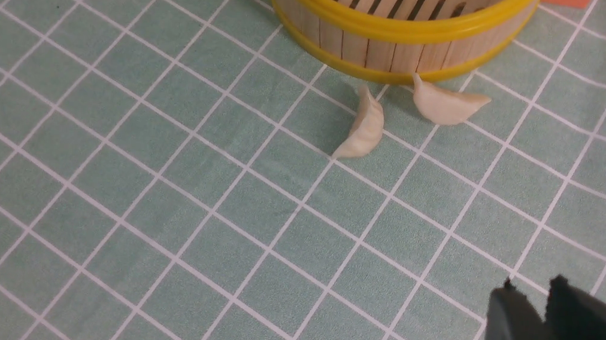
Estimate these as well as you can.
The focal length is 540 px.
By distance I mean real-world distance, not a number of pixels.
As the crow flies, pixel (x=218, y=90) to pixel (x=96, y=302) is 17.2 cm.
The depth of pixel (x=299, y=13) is 38.4 cm.
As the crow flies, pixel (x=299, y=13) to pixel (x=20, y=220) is 24.1 cm.
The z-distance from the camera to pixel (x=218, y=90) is 41.3 cm.
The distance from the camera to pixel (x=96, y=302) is 36.0 cm.
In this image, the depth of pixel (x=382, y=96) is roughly 40.6 cm.
